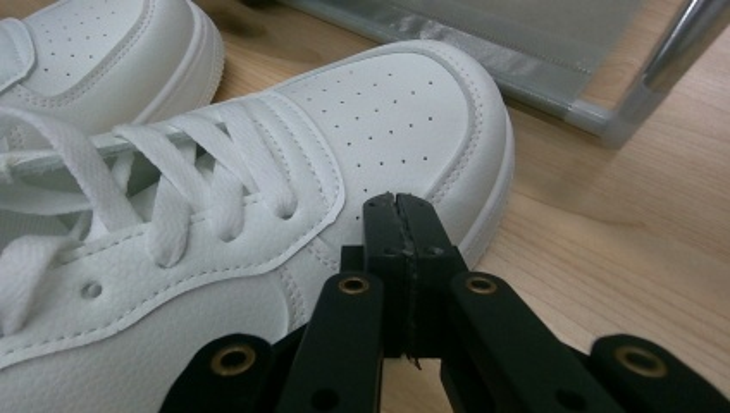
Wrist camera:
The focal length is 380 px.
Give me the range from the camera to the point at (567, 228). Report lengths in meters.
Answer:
Its depth is about 0.157m.
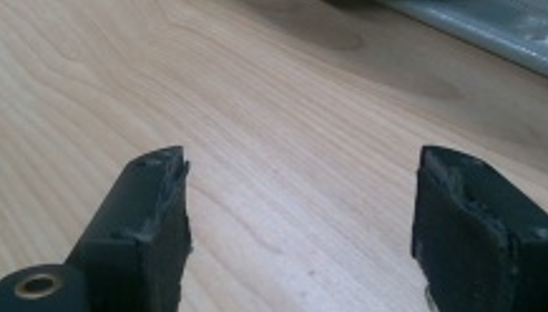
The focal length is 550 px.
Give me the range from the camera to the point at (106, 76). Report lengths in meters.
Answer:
Its depth is about 0.264m.
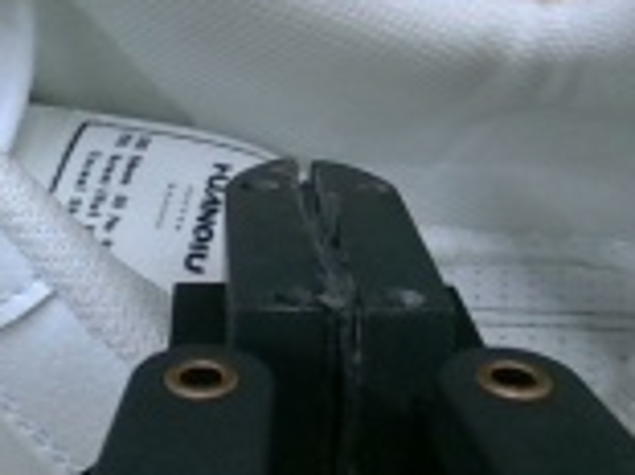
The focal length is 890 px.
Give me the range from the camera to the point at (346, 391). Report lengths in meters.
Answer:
Its depth is about 0.079m.
